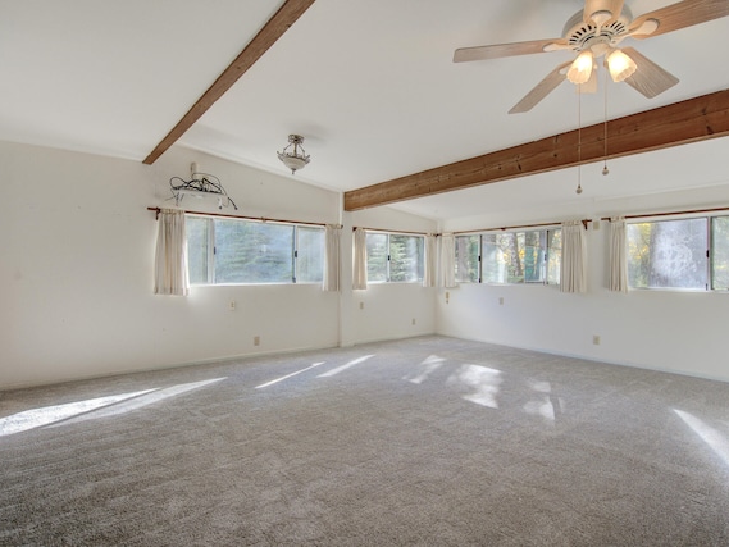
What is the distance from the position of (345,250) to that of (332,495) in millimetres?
4349

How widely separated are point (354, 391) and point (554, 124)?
3.08 metres

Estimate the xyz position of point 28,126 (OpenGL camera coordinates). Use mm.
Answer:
(-3039, 1338, -3573)

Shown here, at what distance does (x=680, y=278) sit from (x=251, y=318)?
18.2 ft

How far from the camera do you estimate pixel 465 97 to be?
2.87 m

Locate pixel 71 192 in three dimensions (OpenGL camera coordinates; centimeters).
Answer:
(-314, 87, -421)

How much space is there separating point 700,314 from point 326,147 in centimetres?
474

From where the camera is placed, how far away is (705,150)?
3.43 metres

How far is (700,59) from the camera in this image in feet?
7.18

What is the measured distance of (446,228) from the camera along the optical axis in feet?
23.9

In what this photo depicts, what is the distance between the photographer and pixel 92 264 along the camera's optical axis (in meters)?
4.33

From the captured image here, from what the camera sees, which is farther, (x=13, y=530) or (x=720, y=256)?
(x=720, y=256)

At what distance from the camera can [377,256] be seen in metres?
6.80

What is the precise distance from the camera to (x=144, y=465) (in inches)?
95.3

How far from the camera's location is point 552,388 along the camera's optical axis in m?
3.92

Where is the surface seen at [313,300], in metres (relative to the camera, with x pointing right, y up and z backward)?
(-0.78, -0.41, -5.91)

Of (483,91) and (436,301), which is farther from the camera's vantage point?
(436,301)

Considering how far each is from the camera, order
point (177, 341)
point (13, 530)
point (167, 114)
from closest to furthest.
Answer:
point (13, 530) < point (167, 114) < point (177, 341)

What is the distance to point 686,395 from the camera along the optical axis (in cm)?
371

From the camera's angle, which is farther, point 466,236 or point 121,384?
point 466,236

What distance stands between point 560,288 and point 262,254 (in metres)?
4.37

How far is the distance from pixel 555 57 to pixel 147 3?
231 cm

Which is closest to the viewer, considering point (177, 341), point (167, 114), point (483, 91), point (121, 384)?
point (483, 91)
